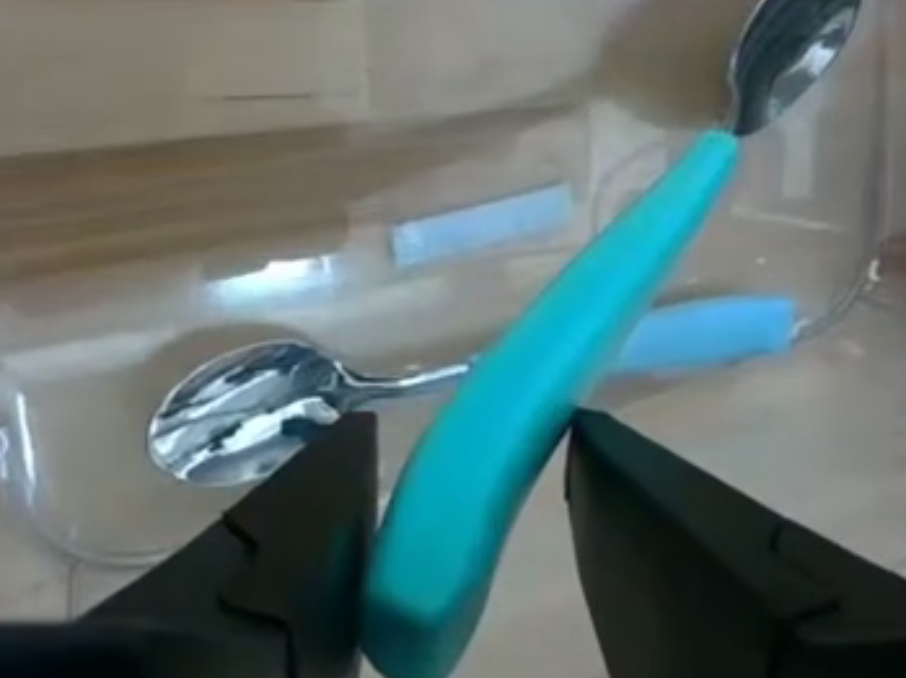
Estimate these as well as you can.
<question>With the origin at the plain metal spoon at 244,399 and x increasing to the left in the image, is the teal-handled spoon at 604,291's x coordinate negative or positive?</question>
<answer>Negative</answer>
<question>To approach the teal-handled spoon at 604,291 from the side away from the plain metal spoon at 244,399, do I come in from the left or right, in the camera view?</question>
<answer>Right</answer>
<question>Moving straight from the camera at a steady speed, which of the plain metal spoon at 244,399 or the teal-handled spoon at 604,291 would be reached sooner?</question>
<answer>The teal-handled spoon</answer>
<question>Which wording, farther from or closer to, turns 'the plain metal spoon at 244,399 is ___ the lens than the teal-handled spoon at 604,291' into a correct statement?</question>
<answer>Farther from</answer>
